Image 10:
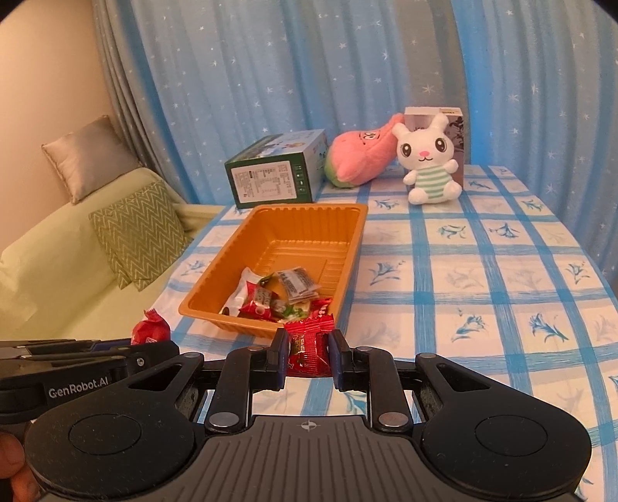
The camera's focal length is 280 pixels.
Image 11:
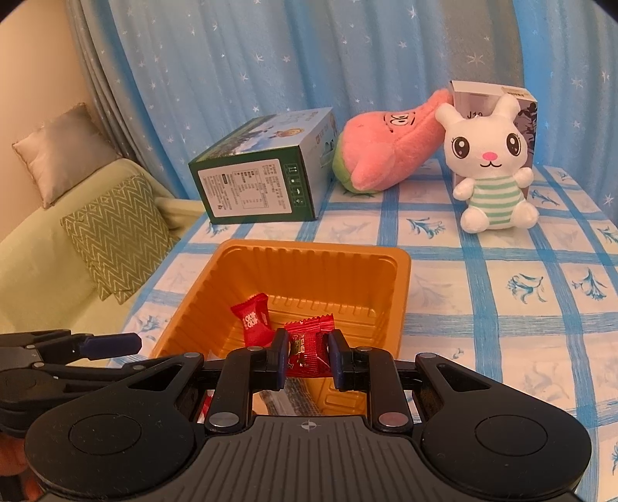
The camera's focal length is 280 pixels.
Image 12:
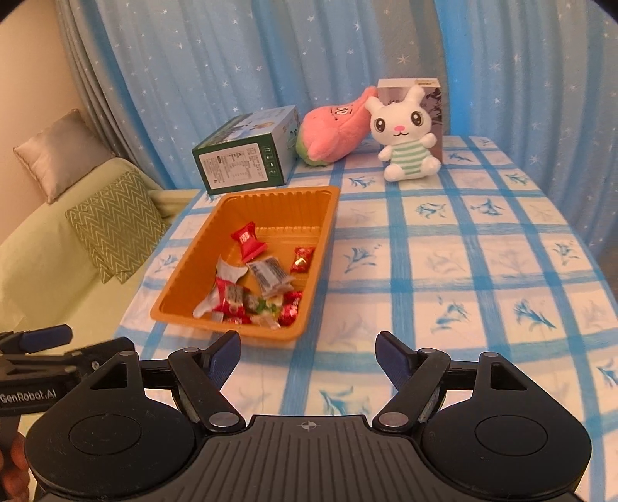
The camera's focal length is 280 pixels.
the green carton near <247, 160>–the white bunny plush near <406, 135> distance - 33.6 centimeters
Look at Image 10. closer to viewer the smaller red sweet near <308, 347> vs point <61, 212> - The smaller red sweet near <308, 347>
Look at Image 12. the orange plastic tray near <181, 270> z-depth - 38.9 centimeters
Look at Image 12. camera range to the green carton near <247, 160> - 59.4 centimeters
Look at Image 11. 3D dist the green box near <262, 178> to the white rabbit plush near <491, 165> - 32.5 centimeters
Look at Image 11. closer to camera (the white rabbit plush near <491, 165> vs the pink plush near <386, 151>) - The white rabbit plush
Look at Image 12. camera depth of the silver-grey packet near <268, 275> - 39.0 centimeters
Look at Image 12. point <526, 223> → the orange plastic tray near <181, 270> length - 56.5 centimeters
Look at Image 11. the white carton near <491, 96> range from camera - 29.4 centimeters
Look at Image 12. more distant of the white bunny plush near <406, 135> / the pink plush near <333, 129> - The pink plush
